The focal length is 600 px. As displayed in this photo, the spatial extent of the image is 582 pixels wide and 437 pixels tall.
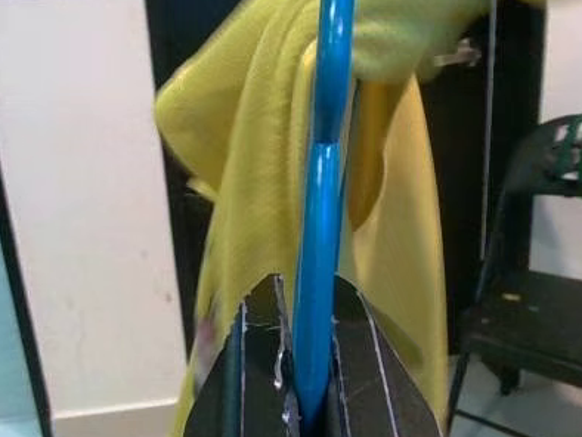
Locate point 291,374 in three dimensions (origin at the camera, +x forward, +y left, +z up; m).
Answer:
(0.078, 0.000, -0.020)

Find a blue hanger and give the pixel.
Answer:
[327,139]

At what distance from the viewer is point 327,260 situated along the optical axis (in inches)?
3.04

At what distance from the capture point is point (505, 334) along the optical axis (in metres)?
0.982

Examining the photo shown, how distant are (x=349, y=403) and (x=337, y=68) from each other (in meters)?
0.042

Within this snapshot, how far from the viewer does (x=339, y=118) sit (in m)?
0.079

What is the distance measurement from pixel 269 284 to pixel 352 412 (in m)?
0.029

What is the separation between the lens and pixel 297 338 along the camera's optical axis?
0.077m

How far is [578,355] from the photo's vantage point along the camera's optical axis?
36.81 inches

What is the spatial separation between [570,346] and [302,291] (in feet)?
3.258

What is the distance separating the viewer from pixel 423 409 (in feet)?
0.250

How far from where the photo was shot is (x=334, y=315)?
0.088 meters

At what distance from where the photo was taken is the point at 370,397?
75 mm

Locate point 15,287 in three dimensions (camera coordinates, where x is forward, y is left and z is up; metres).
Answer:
(1.090, 0.521, -0.129)
